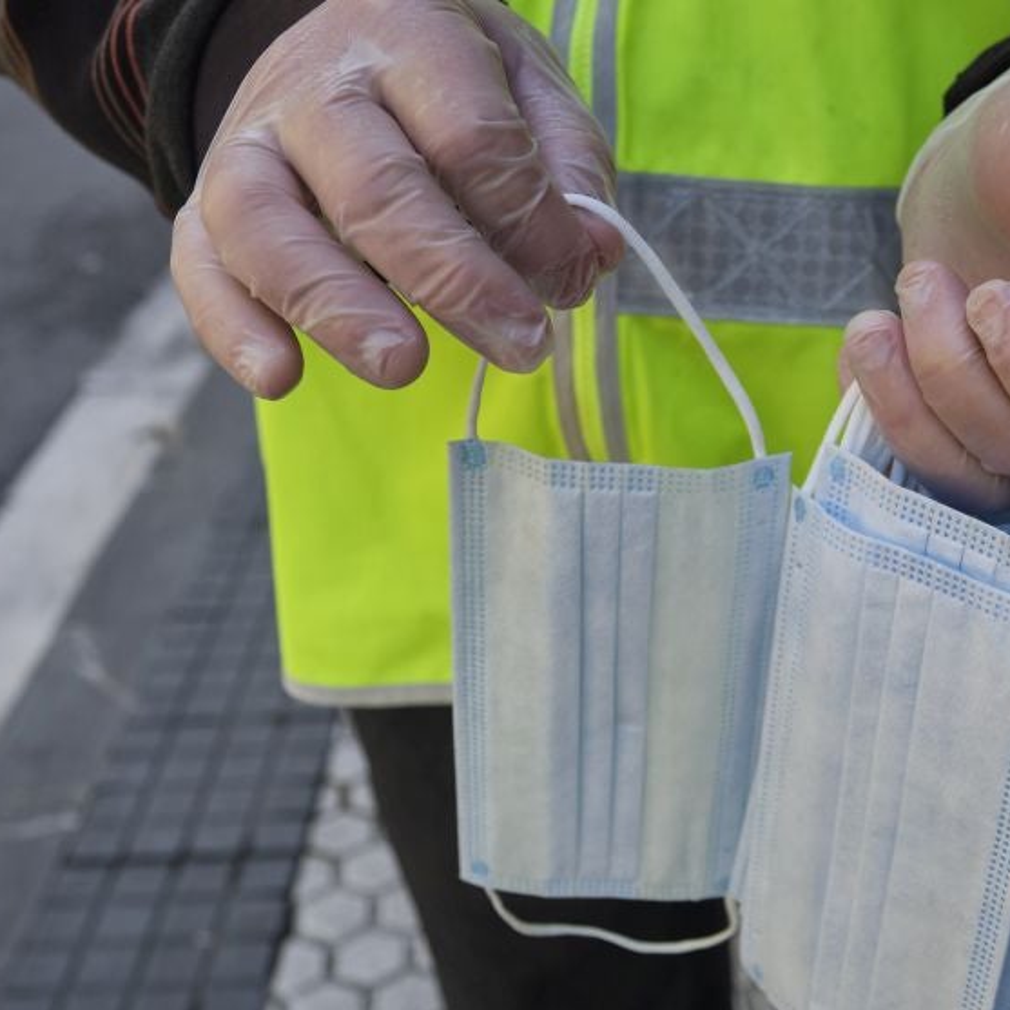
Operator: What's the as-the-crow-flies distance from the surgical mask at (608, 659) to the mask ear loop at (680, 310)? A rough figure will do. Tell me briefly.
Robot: 148 millimetres or so.
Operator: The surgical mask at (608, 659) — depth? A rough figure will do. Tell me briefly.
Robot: Around 915 millimetres.
